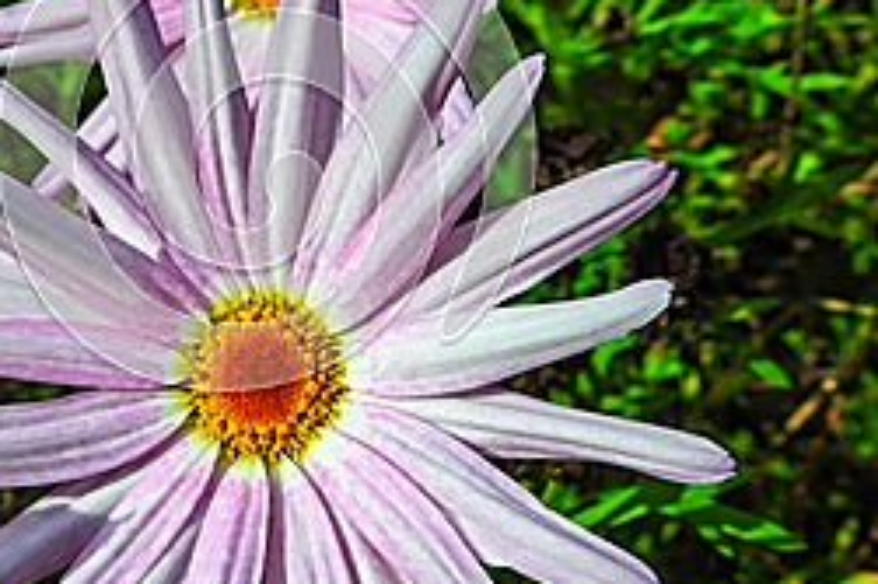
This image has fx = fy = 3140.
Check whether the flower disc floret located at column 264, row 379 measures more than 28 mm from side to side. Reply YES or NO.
NO.
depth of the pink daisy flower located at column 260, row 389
Maybe 218 mm.
